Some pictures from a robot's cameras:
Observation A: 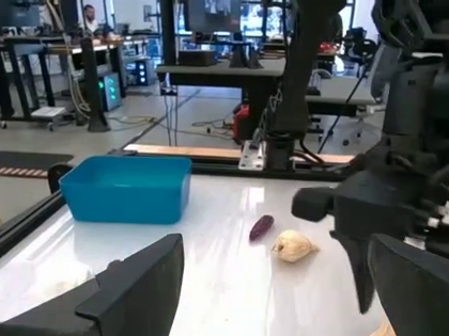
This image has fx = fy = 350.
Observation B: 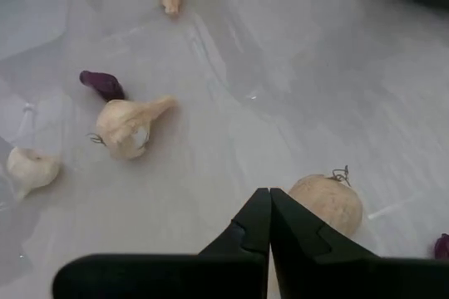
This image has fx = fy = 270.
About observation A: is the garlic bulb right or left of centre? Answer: Right
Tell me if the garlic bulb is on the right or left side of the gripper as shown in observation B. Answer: Left
